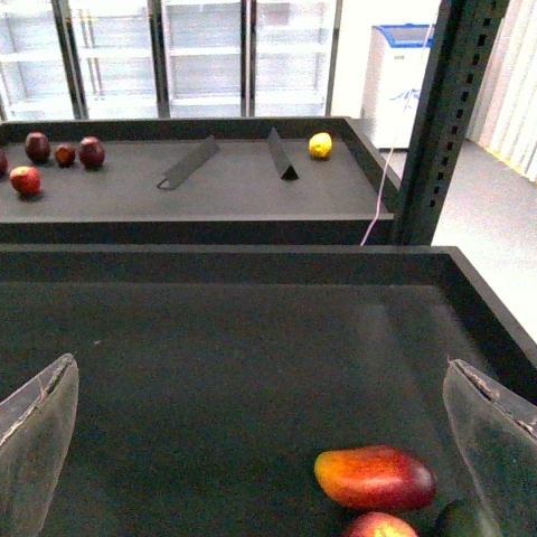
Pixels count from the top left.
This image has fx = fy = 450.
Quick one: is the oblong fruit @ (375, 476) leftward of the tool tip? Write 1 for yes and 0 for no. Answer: 0
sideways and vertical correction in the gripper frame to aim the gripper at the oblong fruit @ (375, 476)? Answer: Move the gripper 14.8 centimeters right and 34.2 centimeters down.
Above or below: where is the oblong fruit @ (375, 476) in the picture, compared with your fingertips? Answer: In the picture, the oblong fruit @ (375, 476) is below the fingertips.
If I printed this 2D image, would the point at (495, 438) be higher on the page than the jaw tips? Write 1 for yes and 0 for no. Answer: 0.
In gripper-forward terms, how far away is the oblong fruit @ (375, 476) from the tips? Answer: 21.7 centimeters from the fingertips.
